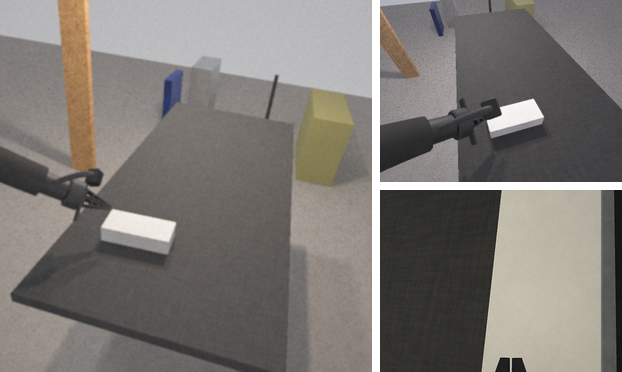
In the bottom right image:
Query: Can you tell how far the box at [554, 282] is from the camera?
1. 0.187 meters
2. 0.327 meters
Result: 1
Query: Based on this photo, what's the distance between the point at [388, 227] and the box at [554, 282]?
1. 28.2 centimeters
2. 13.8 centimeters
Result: 1
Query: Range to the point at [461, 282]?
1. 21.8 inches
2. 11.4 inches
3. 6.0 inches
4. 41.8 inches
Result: 2
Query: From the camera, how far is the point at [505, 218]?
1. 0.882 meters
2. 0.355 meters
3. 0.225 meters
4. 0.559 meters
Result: 3
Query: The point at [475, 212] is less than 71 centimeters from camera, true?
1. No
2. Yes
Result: 2
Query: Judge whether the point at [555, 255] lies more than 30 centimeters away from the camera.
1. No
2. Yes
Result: 1
